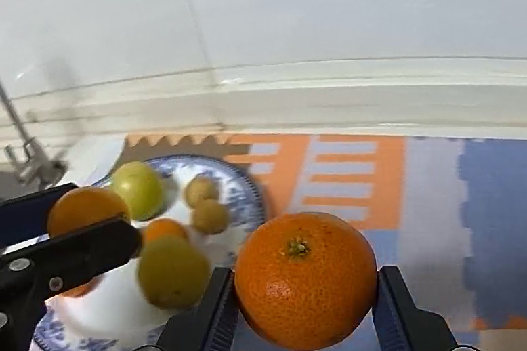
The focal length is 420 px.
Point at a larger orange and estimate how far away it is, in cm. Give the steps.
Position in the image: (304, 272)
Edge pixels: (234, 281), (376, 281)
Span in pixels = 376 - 234 = 142 px
Actual span: about 3.9 cm
Distance = focal length * actual span / span in pixels = 420 * 3.9 / 142 = 11.5 cm
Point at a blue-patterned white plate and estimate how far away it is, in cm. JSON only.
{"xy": [89, 331], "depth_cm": 24.7}
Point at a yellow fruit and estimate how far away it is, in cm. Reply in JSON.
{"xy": [172, 272], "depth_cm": 23.8}
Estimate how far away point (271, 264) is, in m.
0.11
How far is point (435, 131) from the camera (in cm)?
36.4
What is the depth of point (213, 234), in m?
0.31
